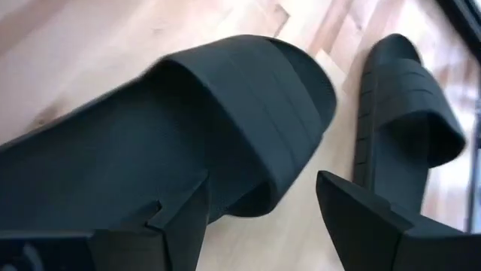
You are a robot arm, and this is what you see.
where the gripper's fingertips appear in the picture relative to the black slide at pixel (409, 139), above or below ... Below.
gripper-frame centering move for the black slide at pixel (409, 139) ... 0.16 meters right; 0.03 meters down.
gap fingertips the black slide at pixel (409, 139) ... 0.21 meters.
